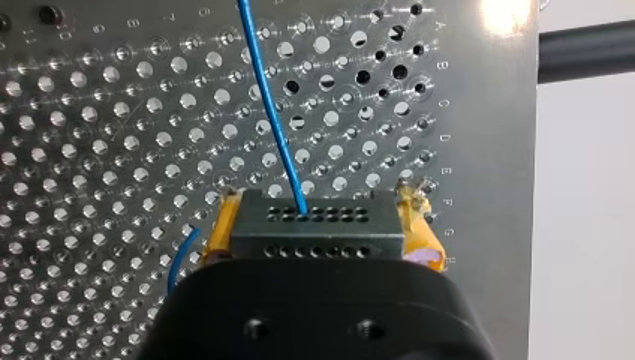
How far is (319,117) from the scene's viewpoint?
0.281m

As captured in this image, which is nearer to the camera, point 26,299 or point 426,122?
point 426,122

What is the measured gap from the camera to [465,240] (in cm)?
30.4

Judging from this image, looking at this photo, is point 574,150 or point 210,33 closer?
point 210,33

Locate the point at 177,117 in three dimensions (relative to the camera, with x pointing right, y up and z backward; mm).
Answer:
(-90, 48, -288)

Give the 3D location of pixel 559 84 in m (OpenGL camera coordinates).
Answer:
(0.159, 0.072, -0.301)

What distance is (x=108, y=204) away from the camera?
31.0 centimetres

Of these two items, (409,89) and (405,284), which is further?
(409,89)

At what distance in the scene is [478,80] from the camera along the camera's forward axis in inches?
10.50

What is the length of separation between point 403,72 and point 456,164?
0.067 m

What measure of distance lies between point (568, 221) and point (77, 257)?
369mm

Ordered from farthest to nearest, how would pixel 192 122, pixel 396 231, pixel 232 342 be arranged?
pixel 192 122, pixel 396 231, pixel 232 342

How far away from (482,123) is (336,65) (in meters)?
0.096

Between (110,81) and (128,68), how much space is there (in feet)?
0.048

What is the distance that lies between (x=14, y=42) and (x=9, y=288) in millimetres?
182

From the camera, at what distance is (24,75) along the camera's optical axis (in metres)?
0.281

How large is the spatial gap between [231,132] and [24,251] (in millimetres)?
180

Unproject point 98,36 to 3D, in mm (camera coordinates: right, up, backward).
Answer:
(-132, 93, -271)

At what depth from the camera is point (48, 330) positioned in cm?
35.0

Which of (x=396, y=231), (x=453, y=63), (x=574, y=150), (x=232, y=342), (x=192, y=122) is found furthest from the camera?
(x=574, y=150)

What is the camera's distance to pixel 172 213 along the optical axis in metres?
0.310

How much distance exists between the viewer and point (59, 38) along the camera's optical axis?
0.272 metres

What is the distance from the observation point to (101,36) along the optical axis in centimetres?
27.1
